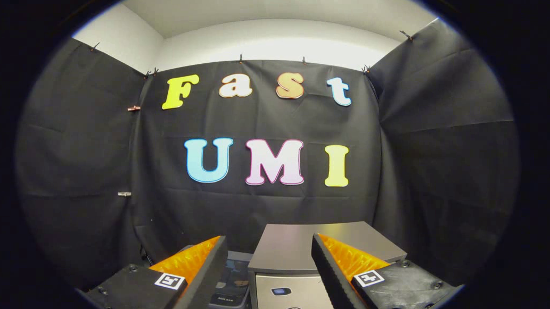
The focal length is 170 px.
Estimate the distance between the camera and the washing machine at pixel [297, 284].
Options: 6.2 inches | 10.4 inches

10.4 inches

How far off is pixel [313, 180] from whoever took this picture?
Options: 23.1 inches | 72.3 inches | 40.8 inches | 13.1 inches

40.8 inches

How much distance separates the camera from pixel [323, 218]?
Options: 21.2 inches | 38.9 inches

38.9 inches

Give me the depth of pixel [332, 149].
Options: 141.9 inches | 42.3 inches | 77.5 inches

42.3 inches

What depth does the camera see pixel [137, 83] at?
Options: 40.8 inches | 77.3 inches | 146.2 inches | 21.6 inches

40.8 inches

